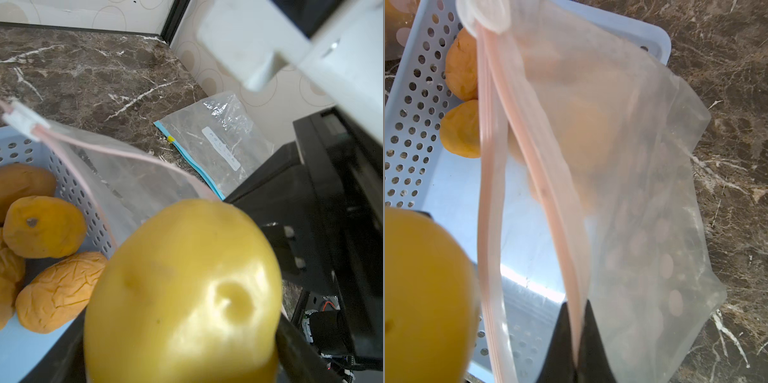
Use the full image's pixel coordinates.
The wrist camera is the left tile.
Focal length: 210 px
From the look of it, the smooth yellow potato at (183, 292) is 6.0 cm from the camera.
From the look of it, the spot at pixel (88, 367) is 6.1 cm from the camera.
From the look of it, the spot at pixel (288, 360) is 6.7 cm from the camera.
From the look of it, the spot at pixel (20, 245) is 17.7 cm from the camera.
